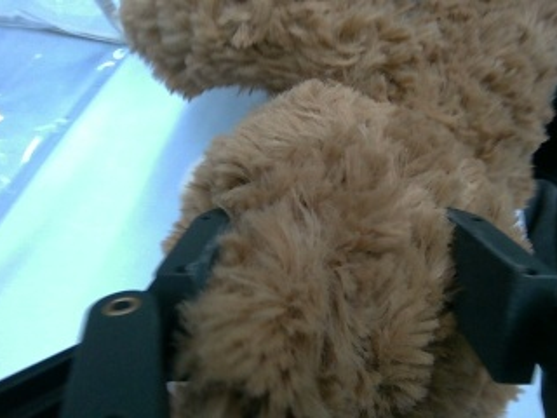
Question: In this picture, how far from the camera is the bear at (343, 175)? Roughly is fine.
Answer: 4 in

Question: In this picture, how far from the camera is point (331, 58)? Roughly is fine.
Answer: 5 in

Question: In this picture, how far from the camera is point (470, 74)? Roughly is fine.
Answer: 5 in

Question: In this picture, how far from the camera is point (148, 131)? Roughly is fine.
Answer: 10 in

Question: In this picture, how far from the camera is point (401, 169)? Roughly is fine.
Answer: 4 in

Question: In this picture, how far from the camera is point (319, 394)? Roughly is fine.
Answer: 3 in

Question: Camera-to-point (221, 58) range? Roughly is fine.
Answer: 6 in

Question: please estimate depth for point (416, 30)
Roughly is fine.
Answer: 5 in

